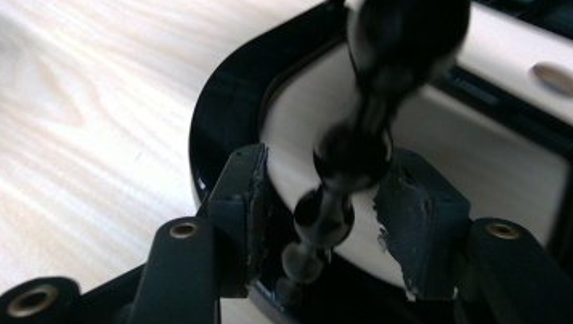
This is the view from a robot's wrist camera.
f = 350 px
The scene depth at point (109, 228) is 16.6 centimetres.
Comparing point (498, 252) and point (37, 273), the smaller distance from the camera belongs to point (498, 252).
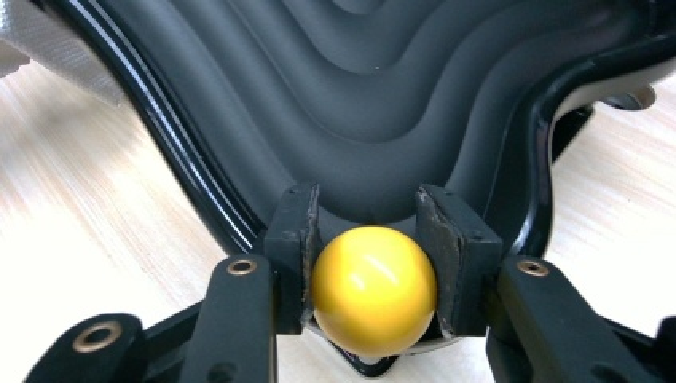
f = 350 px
The scene depth at point (72, 273) is 24.0 centimetres.
Comparing point (673, 146) and point (362, 316), the smaller distance from the camera belongs to point (362, 316).
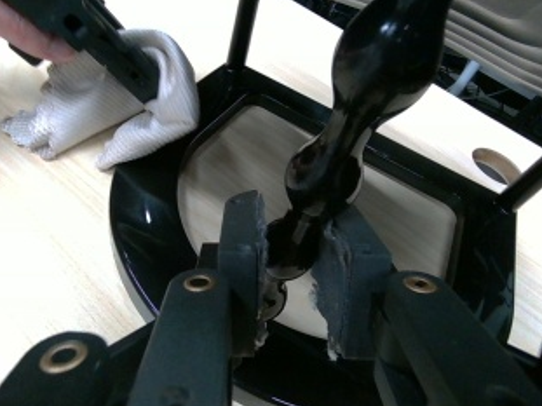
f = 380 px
The scene depth at point (54, 257) is 19.4 centimetres.
Comparing point (197, 223) and point (377, 330), the smaller distance from the camera belongs to point (377, 330).
